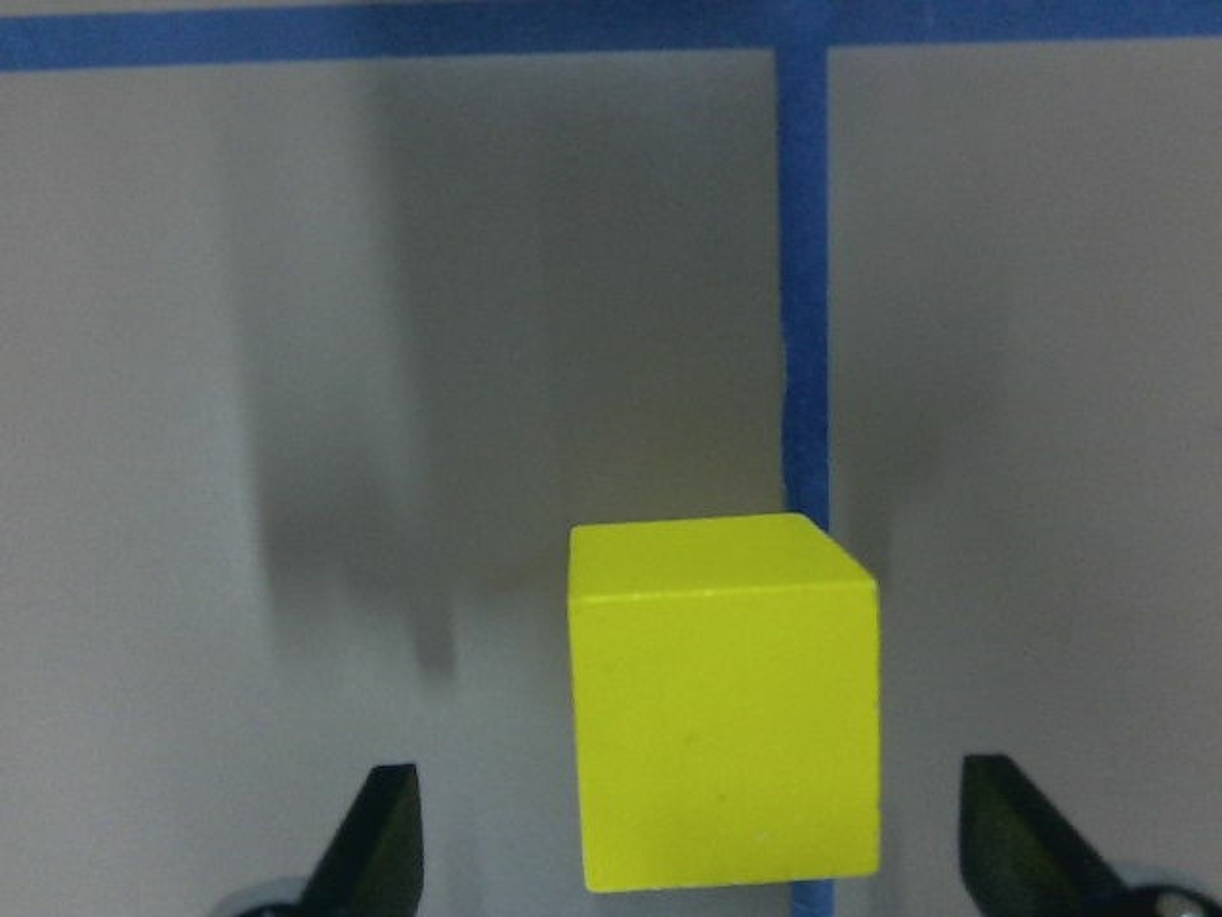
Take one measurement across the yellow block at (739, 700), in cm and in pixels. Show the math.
Real size ~ 5.0 cm
Edges: (572, 710), (879, 693)
Size in the image = sqrt((879 - 572)**2 + (710 - 693)**2) = 307 px
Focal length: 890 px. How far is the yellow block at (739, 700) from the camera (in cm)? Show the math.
Distance from the camera = focal length * real size / size in the image = 890 * 5.0 / 307 = 14.5 cm
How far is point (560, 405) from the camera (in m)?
0.18
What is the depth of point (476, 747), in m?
0.19
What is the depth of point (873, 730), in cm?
14.4
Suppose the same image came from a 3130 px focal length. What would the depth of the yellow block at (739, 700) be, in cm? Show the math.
Distance from the camera = focal length * real size / size in the image = 3130 * 5.0 / 307 = 51.0 cm
